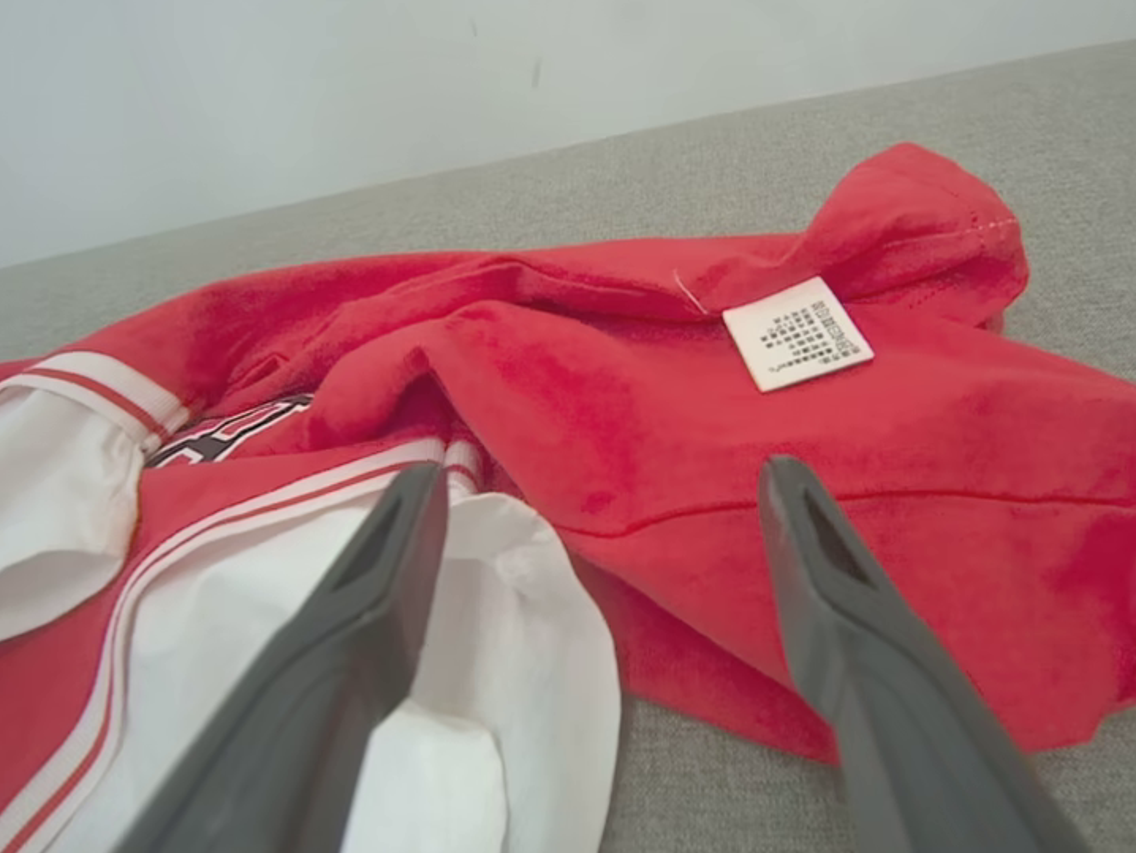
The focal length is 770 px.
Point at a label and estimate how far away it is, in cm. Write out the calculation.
Pixel: (795, 334)
Endpoints: (742, 356), (848, 316)
Apparent size = sqrt((848 - 742)^2 + (356 - 316)^2) = 113 px
Physical size ≈ 2.7 cm
Depth = focal length * physical size / apparent size = 770 * 2.7 / 113 = 18.4 cm
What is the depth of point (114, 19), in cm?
54.2
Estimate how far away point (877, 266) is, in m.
0.19
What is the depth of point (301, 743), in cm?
6.8
